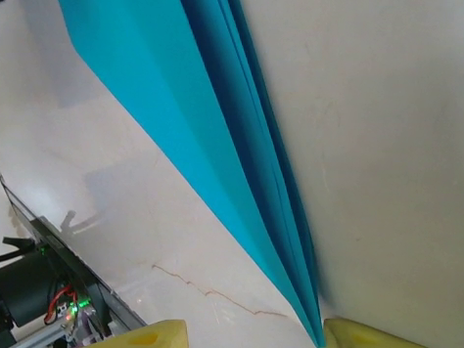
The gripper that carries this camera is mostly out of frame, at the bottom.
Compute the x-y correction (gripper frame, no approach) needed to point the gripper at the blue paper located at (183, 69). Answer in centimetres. 1.8 to the left and 5.9 up
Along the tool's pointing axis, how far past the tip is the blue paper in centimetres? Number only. 3.0
